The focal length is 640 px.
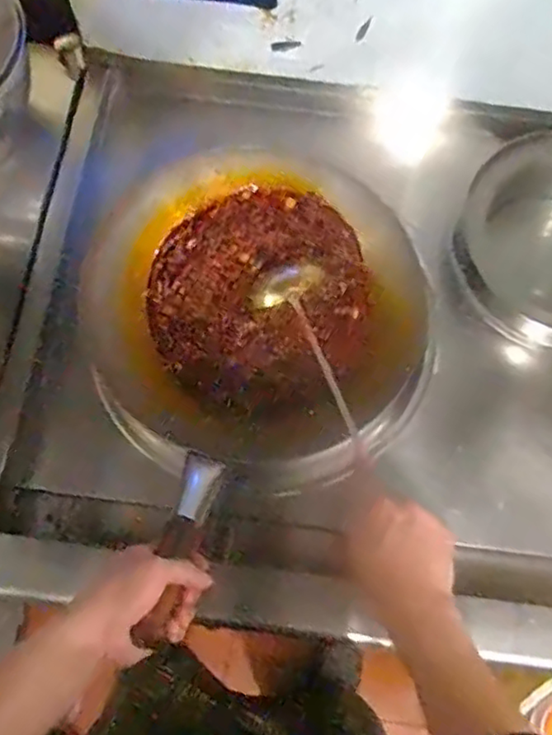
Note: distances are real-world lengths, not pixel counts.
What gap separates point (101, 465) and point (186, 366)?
0.197m

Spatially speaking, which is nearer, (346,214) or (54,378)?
(54,378)

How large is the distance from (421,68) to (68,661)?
0.846 metres

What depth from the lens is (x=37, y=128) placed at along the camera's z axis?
897 mm

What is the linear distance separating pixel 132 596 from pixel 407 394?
1.506 feet

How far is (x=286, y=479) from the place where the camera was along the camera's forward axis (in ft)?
2.670

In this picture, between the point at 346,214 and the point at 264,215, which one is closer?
the point at 264,215

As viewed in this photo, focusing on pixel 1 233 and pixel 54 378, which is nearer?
pixel 54 378

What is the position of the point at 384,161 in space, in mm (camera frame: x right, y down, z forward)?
(167, -317, 988)

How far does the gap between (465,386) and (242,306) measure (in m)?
0.412

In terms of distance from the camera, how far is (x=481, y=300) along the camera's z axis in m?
0.978

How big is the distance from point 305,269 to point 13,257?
0.446 m

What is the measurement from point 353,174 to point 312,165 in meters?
0.067

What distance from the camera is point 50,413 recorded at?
827 millimetres

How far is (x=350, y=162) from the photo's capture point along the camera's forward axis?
99.9 centimetres

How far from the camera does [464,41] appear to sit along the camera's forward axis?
33.84 inches

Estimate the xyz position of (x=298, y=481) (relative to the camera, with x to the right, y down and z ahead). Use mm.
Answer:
(29, 146, 813)

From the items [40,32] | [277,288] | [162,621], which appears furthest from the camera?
[40,32]

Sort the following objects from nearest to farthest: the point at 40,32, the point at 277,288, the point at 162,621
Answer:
1. the point at 162,621
2. the point at 277,288
3. the point at 40,32

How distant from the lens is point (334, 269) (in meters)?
0.787

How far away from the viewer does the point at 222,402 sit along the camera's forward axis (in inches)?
31.21

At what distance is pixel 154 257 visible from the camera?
31.71 inches

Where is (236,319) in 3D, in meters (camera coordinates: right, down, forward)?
(-0.048, -0.059, 0.785)
